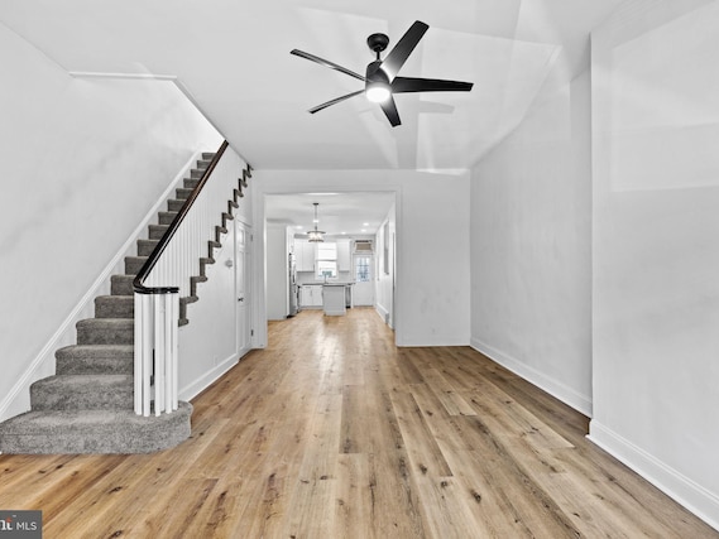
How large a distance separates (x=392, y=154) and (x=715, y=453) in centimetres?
443

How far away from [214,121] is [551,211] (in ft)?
11.7

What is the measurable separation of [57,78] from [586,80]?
423 cm

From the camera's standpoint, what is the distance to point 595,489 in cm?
203

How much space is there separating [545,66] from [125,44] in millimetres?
3205

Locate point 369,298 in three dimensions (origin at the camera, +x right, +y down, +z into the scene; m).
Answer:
(0.37, 1.07, 14.02)

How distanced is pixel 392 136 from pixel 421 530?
4017 mm

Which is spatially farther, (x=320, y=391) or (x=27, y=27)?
(x=320, y=391)

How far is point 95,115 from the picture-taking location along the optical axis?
3479mm

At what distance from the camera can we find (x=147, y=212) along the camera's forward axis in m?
4.42

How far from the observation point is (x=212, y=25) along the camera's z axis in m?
2.52

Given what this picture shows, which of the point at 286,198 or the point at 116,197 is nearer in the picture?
the point at 116,197

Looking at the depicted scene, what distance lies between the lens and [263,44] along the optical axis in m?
2.73

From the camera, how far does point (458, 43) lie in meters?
2.75

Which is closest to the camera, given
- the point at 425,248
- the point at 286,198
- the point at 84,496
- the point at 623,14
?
the point at 84,496

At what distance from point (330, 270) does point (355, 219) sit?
3758 mm

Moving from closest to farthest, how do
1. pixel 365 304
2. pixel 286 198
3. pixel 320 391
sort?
pixel 320 391 < pixel 286 198 < pixel 365 304

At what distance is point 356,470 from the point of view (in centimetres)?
224

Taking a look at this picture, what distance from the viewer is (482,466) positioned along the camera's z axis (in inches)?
89.7

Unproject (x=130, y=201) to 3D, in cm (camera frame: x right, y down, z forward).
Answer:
(-247, -74, 412)

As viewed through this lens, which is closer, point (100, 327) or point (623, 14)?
point (623, 14)

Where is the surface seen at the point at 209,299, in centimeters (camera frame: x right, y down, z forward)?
(-164, 33, 416)

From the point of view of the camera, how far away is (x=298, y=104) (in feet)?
12.0
